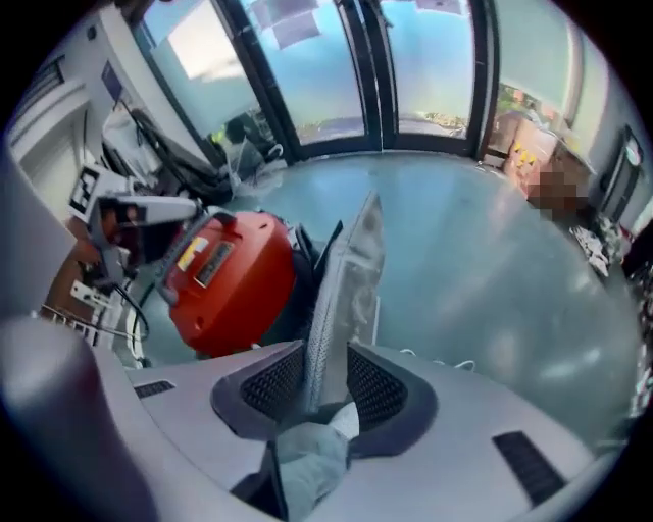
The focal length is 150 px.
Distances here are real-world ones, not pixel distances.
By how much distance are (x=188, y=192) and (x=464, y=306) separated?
205.0cm

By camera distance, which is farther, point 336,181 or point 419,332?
point 336,181

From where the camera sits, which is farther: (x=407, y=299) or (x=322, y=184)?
(x=322, y=184)

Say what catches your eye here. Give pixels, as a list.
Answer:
- bag (347, 276)

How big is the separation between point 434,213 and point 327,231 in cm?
54.1

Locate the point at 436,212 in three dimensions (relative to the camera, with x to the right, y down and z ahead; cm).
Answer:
(54.6, -26.4, 64.6)

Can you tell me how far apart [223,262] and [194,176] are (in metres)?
1.544

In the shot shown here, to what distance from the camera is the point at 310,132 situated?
1.040 meters

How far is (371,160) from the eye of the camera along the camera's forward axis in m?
1.010

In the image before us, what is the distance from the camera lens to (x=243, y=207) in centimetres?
108.6

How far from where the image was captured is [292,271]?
0.167 meters

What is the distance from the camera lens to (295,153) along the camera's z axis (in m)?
1.215

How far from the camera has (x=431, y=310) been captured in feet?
1.452

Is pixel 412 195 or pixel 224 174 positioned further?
pixel 224 174

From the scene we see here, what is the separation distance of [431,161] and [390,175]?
40.3 cm

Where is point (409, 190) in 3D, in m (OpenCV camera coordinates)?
(0.477, -0.431, 0.764)

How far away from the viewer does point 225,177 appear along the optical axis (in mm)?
1251

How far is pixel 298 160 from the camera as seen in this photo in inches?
50.10
